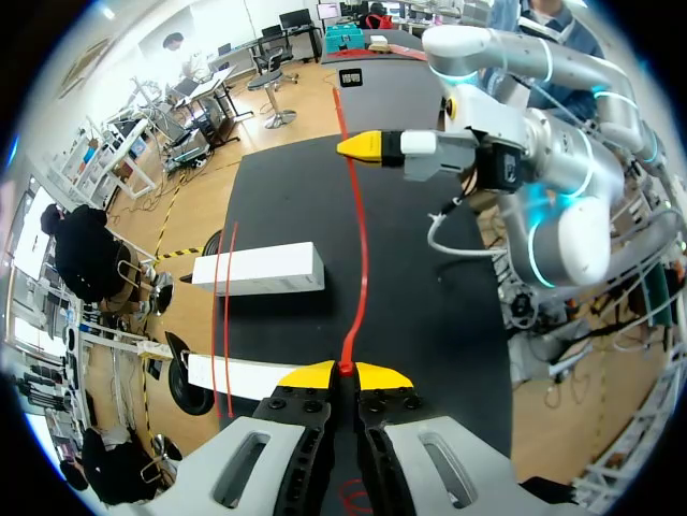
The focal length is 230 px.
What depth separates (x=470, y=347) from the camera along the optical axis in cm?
41.1

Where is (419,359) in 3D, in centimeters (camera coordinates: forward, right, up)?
(41.7, 14.2, -18.9)

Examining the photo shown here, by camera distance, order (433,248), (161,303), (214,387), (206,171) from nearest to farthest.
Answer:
1. (214,387)
2. (433,248)
3. (161,303)
4. (206,171)

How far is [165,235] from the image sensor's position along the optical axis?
1.638 metres

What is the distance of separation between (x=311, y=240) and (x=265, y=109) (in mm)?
2737

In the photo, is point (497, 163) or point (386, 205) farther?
point (386, 205)

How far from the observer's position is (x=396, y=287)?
478 mm

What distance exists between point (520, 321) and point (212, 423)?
6.494 feet

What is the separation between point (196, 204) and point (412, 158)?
7.123ft

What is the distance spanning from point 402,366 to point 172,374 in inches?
42.40

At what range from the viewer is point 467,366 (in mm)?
397

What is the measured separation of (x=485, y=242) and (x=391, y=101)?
1229 millimetres

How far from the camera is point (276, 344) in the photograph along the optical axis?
453 millimetres

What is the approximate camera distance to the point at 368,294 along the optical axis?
18.81 inches

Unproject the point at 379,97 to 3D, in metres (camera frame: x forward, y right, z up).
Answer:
(1.335, 0.227, 1.244)

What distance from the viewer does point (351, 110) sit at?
144.0 cm

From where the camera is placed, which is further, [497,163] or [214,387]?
[214,387]

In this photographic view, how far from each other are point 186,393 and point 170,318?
2.964 feet

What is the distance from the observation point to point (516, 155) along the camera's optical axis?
0.154 m

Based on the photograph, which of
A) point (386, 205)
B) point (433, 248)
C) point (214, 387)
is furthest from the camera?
point (386, 205)

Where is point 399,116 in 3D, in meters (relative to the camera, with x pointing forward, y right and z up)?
(1.495, 0.406, 1.184)

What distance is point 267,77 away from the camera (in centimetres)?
148.4

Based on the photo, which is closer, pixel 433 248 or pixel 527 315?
pixel 433 248
